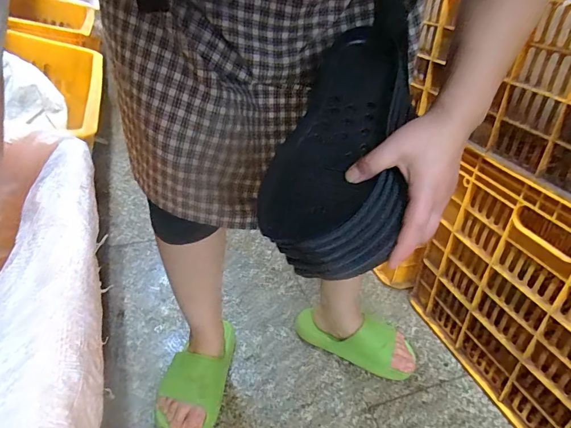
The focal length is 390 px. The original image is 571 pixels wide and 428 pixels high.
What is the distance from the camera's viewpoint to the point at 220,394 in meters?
0.70

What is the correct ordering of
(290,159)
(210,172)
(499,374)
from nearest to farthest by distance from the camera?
(290,159), (210,172), (499,374)

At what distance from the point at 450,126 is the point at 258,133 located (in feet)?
0.85

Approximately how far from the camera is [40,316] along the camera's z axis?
0.694 feet

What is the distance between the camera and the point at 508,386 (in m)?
0.71

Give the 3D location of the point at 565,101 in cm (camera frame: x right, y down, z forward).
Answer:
(38.7, -15.6, 54.6)

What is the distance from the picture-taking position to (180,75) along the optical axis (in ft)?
1.44

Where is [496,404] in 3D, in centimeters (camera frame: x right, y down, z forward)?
(38.8, 35.1, 72.6)

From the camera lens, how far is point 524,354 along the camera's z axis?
66.2 centimetres

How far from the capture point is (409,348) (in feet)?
2.65

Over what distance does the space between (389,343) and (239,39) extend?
2.040 ft

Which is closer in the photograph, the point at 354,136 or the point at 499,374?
the point at 354,136

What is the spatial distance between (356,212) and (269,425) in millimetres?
505

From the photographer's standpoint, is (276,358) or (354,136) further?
(276,358)

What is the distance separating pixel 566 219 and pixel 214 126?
0.51 meters

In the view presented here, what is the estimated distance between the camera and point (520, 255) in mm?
647

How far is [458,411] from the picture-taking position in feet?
2.35

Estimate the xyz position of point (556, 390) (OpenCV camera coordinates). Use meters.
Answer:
(0.426, 0.277, 0.619)

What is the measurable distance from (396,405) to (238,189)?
1.643ft

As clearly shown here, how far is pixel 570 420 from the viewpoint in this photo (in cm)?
59.7

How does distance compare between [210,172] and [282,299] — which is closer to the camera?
[210,172]

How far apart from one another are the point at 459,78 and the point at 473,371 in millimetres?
659

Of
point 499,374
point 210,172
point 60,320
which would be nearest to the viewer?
point 60,320
